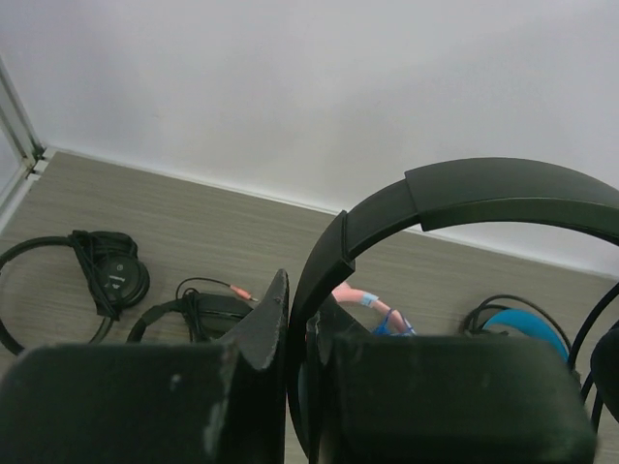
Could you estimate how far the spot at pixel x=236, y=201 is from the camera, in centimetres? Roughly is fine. ~64 centimetres
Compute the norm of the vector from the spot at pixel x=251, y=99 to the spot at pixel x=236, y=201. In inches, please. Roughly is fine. ~7 inches
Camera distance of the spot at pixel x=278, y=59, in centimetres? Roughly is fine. ~47 centimetres
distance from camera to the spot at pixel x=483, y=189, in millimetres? ~75 millimetres
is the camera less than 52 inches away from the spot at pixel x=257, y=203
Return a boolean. True
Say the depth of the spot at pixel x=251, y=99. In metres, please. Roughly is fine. ~0.52 metres
